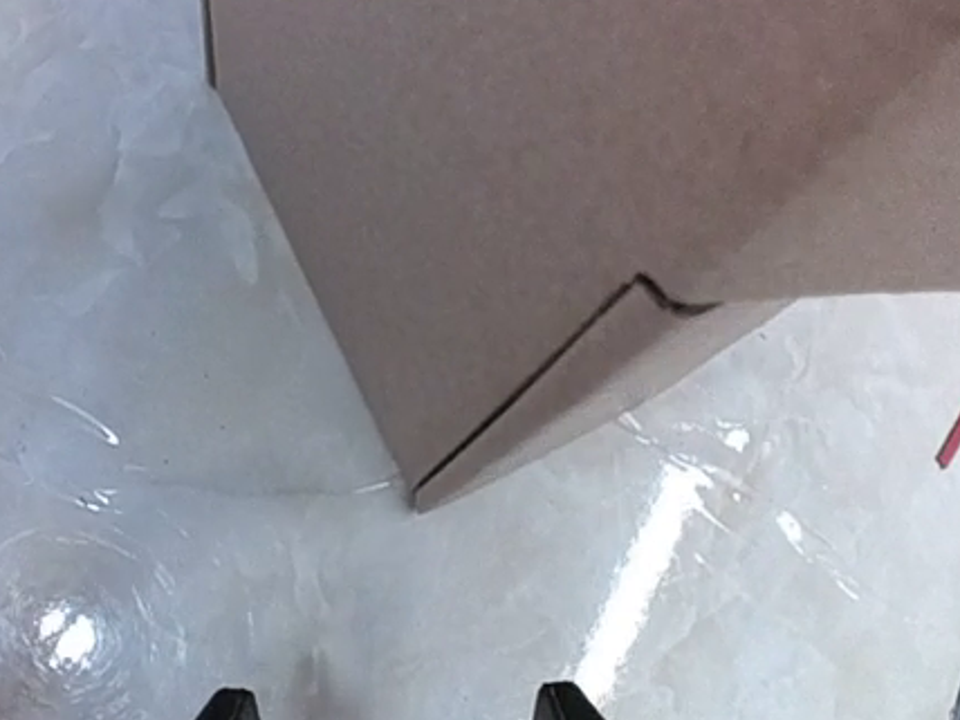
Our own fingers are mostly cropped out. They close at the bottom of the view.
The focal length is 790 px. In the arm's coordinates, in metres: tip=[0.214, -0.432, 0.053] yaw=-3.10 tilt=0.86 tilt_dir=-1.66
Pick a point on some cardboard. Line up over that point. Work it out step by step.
Cardboard: pixel (521, 211)
Where the gripper would land: (359, 696)
Error right in the picture ≈ 0.006 m
Error up in the picture ≈ 0.048 m
Picture right, in the arm's axes = (cos(yaw), sin(yaw)) = (cos(-3.10), sin(-3.10)) = (-0.999, -0.042)
Picture up, in the arm's axes = (-sin(yaw), cos(yaw)) = (0.042, -0.999)
Move = error right × picture right + error up × picture up = 0.006 × (-0.999, -0.042) + 0.048 × (0.042, -0.999) = (-0.004, -0.048) m
Goal = tip + move = (0.214, -0.432) + (-0.004, -0.048) = (0.210, -0.480) m
Length of the move = √((-0.004)² + (-0.048)²) = 0.048 m
Lined up before moving (within 0.02 m)? 0.048 ≥ 0.02, so no
